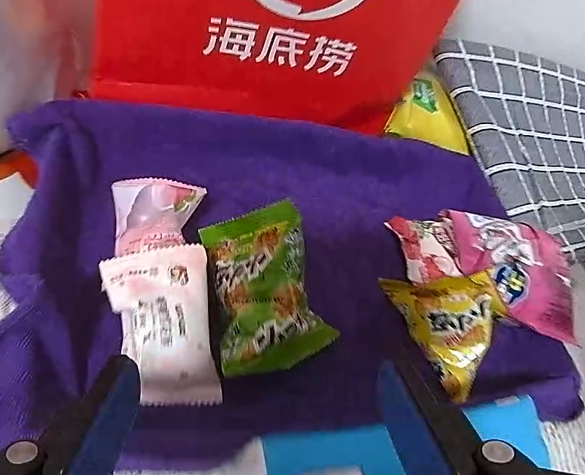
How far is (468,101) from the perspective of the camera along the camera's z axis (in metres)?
0.367

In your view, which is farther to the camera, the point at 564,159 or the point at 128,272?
the point at 564,159

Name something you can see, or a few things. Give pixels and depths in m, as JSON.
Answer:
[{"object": "yellow packet", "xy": [450, 325], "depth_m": 0.240}, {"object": "pink candy packet", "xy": [151, 209], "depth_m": 0.229}, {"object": "red-white packet", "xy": [421, 245], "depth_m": 0.298}, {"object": "grey checked cloth box", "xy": [545, 136], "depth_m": 0.427}, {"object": "purple towel", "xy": [341, 172], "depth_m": 0.330}, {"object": "white-pink packet", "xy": [165, 318], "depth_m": 0.195}]

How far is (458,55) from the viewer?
0.379 meters

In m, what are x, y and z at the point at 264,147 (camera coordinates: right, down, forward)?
(-0.019, -0.061, 0.302)

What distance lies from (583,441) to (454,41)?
1.213 ft

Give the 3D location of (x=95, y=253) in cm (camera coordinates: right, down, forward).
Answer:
(-10.7, 0.8, 22.8)

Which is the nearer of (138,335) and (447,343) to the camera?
(138,335)

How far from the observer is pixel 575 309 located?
35.9 centimetres

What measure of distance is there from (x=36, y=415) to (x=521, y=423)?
8.69 inches

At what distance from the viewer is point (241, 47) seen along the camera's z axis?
0.833 ft

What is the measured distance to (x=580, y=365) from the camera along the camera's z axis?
0.316 meters

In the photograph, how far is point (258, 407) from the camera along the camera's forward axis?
210 mm

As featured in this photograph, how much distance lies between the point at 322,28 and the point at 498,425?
0.786 feet

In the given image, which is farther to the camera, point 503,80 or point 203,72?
point 503,80

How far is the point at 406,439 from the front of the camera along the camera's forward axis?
0.300ft

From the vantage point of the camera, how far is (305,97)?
11.66 inches

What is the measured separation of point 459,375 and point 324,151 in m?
0.178
